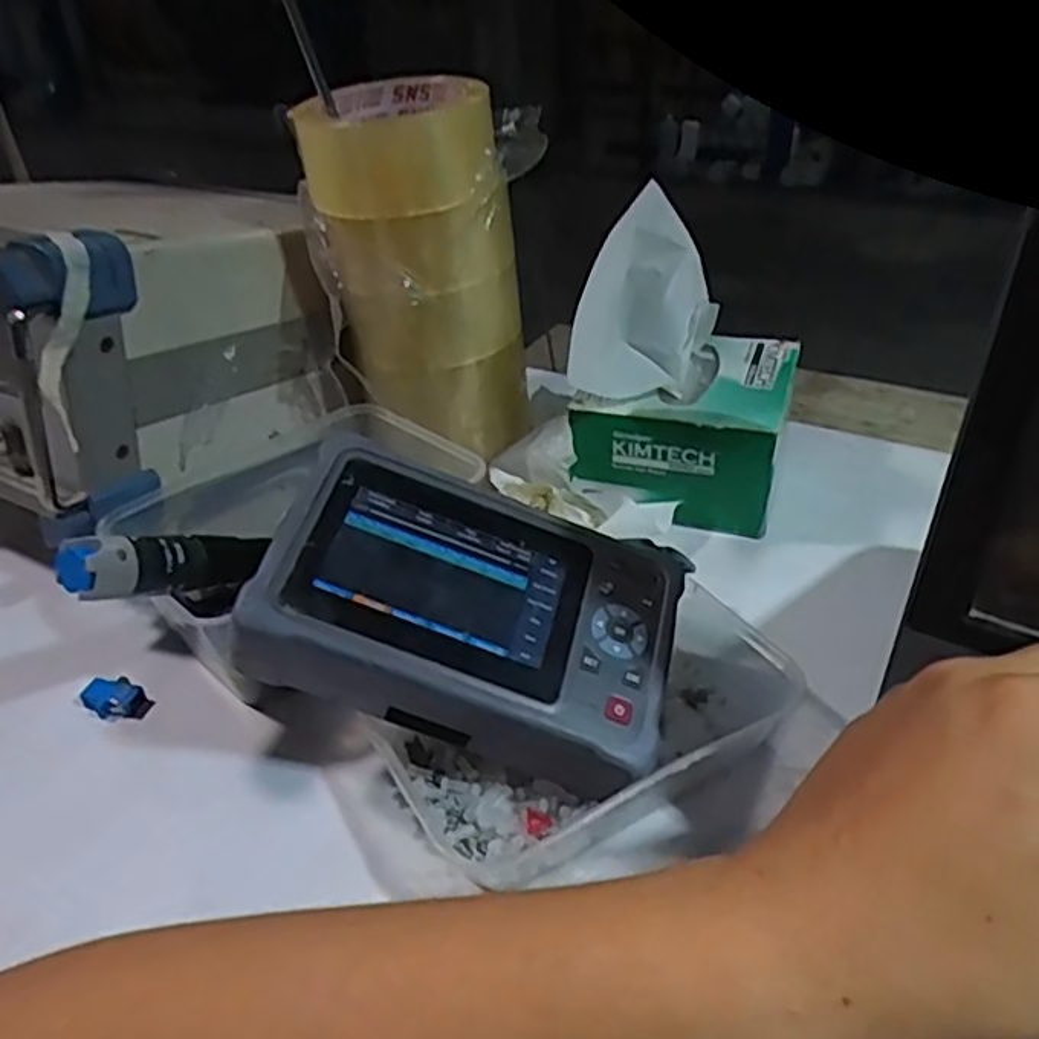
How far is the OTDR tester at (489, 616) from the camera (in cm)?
37.7
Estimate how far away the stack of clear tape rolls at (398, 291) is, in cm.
52.1
